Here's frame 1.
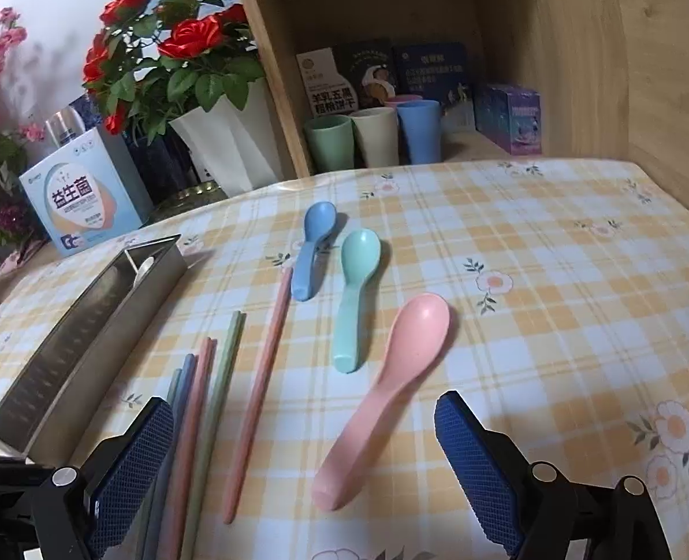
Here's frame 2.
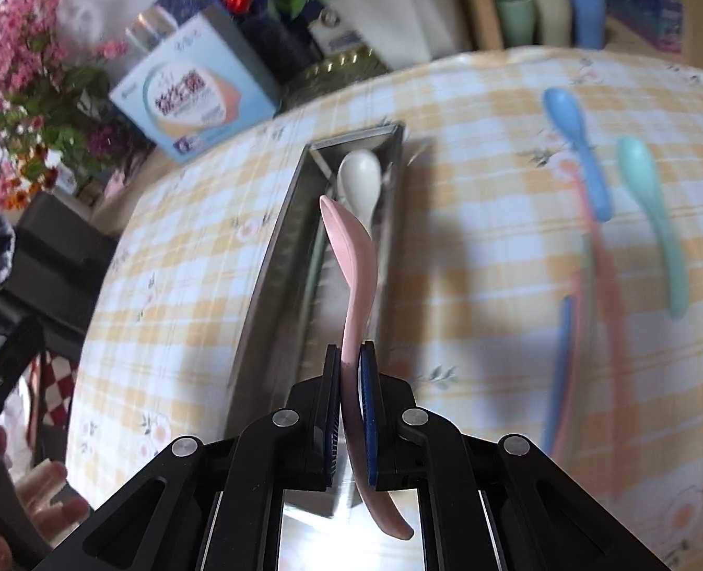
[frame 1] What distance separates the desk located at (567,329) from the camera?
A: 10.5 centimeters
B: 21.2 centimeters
B
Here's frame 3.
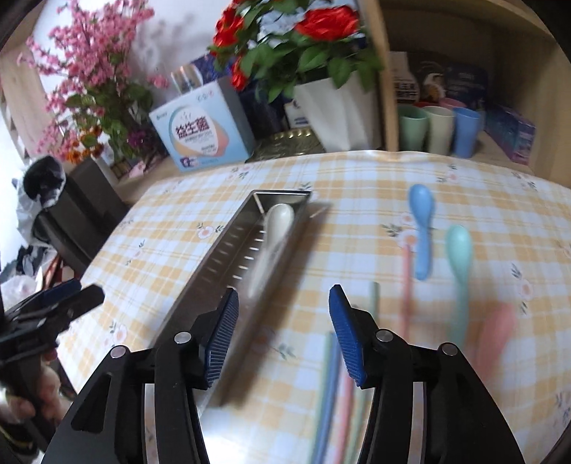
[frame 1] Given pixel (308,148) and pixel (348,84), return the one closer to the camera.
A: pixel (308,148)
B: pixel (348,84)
A
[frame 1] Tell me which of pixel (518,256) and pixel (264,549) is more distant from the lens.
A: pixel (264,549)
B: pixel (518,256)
B
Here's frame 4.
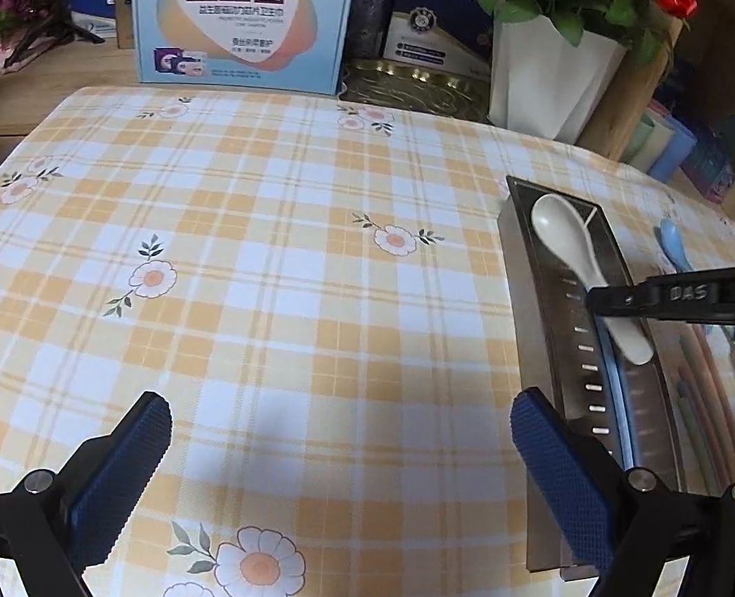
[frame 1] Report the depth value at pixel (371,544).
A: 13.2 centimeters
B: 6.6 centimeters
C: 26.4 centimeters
A
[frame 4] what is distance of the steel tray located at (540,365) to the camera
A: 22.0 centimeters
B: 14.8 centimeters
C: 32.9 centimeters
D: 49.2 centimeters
A
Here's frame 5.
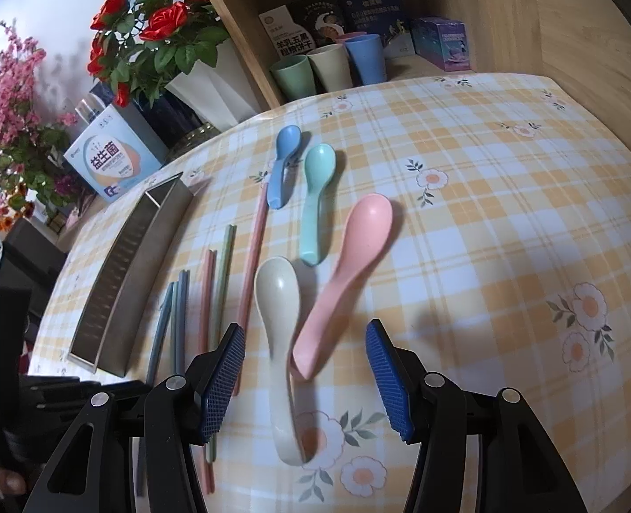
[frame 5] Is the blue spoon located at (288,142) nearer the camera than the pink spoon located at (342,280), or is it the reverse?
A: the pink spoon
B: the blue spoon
A
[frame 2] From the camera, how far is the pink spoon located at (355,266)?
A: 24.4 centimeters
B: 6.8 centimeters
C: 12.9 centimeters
C
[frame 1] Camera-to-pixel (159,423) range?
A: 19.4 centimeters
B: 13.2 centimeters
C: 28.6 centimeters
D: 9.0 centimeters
D
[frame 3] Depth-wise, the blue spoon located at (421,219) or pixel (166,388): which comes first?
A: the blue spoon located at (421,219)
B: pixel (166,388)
B
